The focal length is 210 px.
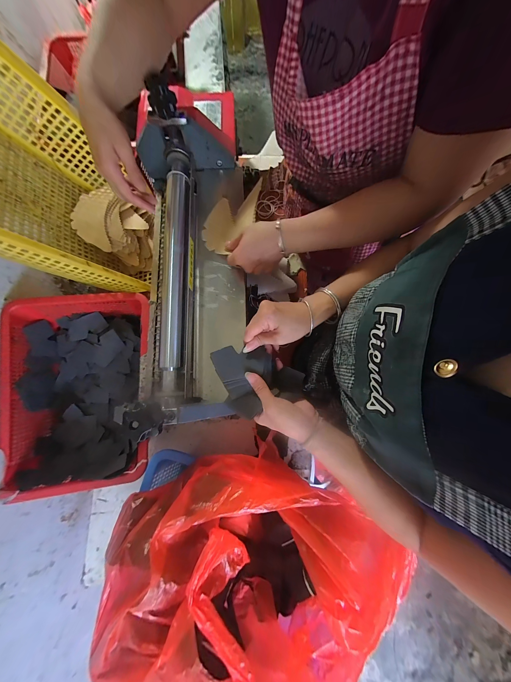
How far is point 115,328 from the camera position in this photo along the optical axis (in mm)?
506

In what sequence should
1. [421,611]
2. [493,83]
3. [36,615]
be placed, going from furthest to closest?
[421,611] > [36,615] > [493,83]

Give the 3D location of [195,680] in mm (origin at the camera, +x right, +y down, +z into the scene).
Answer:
(-71, 402, 255)

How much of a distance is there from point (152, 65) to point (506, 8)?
50.0cm

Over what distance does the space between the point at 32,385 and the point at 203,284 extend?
455 millimetres

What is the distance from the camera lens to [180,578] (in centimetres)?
29.4

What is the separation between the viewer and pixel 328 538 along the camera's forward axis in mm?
324

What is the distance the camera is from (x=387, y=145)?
289 mm

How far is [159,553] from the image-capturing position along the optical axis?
28.7cm

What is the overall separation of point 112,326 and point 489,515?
62.6cm

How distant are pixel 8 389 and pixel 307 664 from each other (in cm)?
71.2

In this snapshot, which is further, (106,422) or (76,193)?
(76,193)

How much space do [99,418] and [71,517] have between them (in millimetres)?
319

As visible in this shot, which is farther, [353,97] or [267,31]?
[267,31]

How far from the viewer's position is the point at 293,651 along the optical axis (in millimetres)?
338

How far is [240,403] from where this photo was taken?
1.082 ft

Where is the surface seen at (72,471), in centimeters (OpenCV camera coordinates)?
(-37.7, 27.0, 44.3)

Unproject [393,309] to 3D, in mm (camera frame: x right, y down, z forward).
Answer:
(136, -31, 211)

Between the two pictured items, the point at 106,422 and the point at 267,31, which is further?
the point at 106,422

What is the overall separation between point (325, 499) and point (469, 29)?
22.19 inches

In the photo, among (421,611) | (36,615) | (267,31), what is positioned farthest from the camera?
(421,611)

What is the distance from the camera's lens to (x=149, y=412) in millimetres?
258

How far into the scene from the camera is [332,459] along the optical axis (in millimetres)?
294
